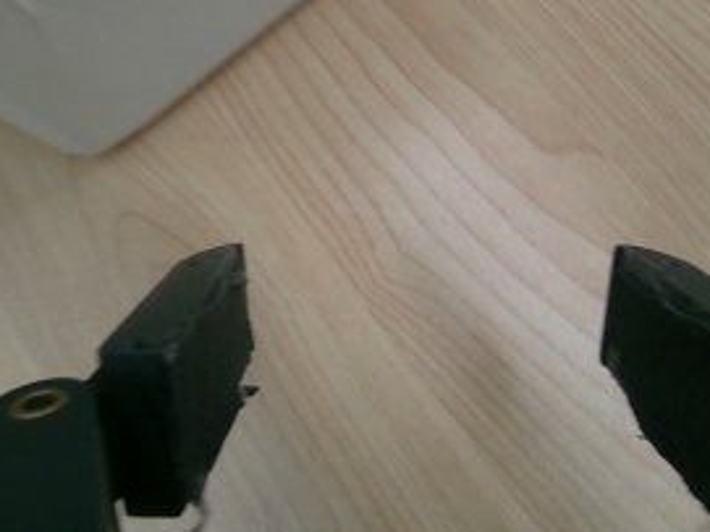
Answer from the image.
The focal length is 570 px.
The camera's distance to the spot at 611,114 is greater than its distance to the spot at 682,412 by 3.7 inches.
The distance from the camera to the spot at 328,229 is 6.9 inches.
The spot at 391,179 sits 6.9 inches from the camera.
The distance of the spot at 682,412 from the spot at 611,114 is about 4.7 inches.
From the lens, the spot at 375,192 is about 6.9 inches away.
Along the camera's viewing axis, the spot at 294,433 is 6.5 inches out.
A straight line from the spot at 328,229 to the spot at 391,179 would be 1.0 inches long.
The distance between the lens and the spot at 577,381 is 6.2 inches.
